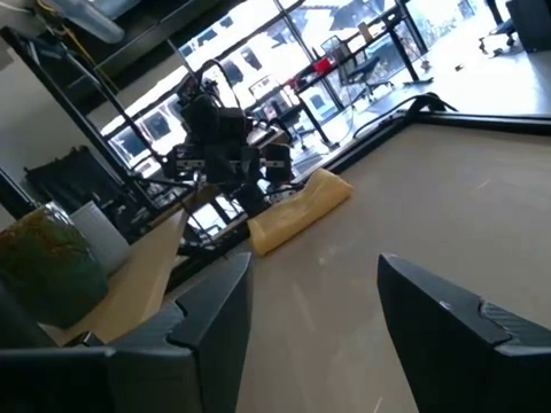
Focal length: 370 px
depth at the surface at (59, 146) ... 4.29 metres.
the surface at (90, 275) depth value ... 0.42 metres.
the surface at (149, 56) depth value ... 4.25 metres.
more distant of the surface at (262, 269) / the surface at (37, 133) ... The surface at (37, 133).
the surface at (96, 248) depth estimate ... 0.52 metres.
